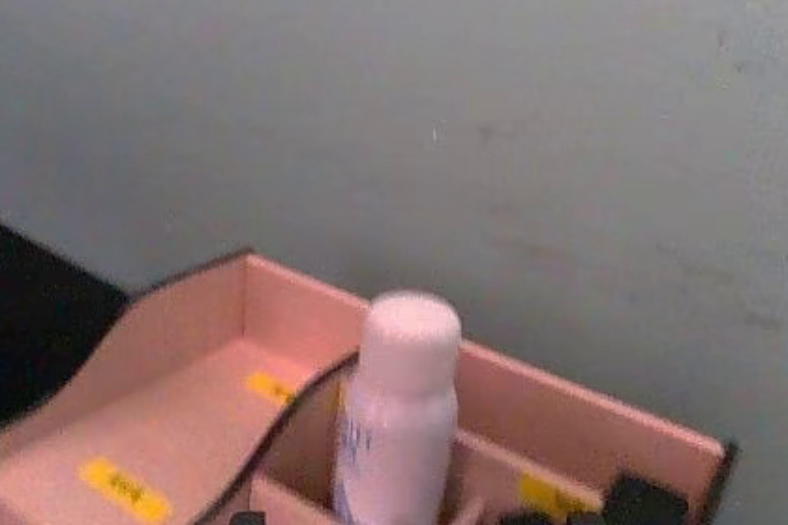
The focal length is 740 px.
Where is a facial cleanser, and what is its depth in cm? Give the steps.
Position in the image: (394, 420)
Endpoints: (341, 411), (454, 430)
Apparent size = √((454 − 341)² + (430 − 411)²) = 115 px
True size ≈ 4.3 cm
Depth = focal length × true size / apparent size = 740 × 4.3 / 115 = 27.7 cm
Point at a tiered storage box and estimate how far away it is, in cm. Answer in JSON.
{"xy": [47, 488], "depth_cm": 31.8}
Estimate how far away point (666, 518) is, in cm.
24.8
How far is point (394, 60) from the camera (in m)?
0.428
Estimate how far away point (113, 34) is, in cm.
57.0
